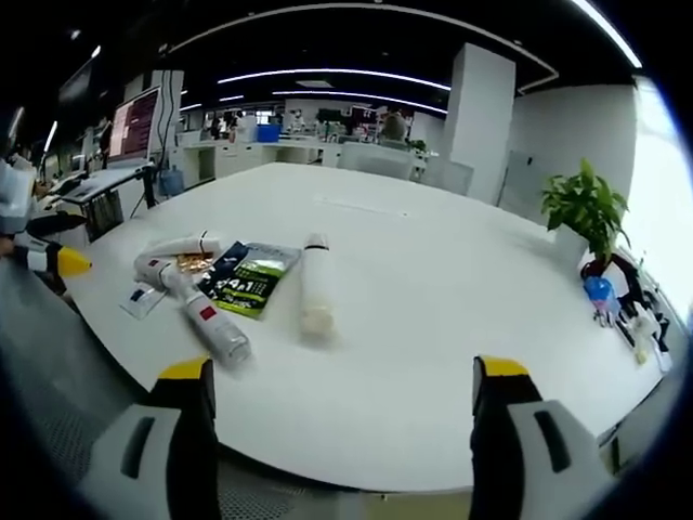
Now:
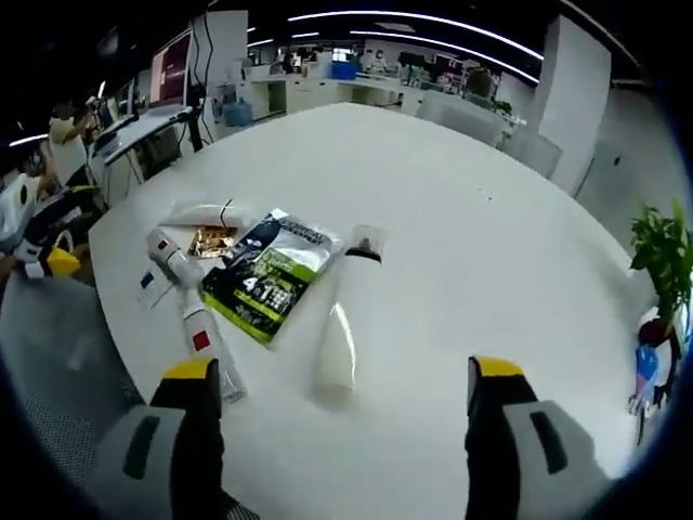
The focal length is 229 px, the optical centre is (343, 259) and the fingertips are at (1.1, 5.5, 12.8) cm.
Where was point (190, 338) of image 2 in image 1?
[195, 316]
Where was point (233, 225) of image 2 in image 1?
[210, 250]
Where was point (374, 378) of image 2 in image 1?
[344, 321]
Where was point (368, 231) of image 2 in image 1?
[318, 236]
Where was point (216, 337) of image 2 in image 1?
[219, 309]
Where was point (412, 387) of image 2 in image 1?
[376, 324]
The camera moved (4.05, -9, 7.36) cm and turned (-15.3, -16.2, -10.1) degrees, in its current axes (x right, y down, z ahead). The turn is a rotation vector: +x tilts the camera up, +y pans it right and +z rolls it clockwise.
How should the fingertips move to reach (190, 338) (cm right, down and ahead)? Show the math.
In image 1: (195, 316)
Lens distortion: too large to triangulate
Depth ≈ 15.4 cm
Right of the camera ≈ -13.1 cm
Down from the camera ≈ 6.8 cm
Offset = (right, down, depth) - fingertips = (-13.1, 6.8, 15.4) - (1.1, 5.5, 12.8) = (-14.2, 1.3, 2.6) cm
Between the fingers? no
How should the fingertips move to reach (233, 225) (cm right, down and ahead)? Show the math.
In image 1: (210, 250)
Lens distortion: too large to triangulate
Depth ≈ 27.2 cm
Right of the camera ≈ -14.4 cm
Down from the camera ≈ -4.4 cm
Offset = (right, down, depth) - fingertips = (-14.4, -4.4, 27.2) - (1.1, 5.5, 12.8) = (-15.5, -9.9, 14.4) cm
Between the fingers? no
